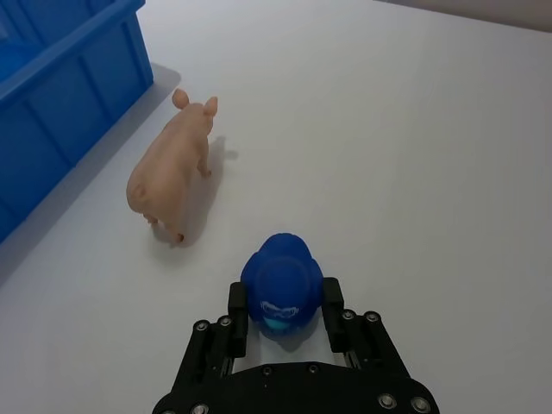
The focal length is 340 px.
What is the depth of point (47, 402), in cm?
15.4
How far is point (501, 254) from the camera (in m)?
0.201
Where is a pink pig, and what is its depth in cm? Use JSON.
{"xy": [158, 185], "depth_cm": 17.0}
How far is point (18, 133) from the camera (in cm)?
18.7
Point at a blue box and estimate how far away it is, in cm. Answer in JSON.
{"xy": [75, 68], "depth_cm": 20.9}
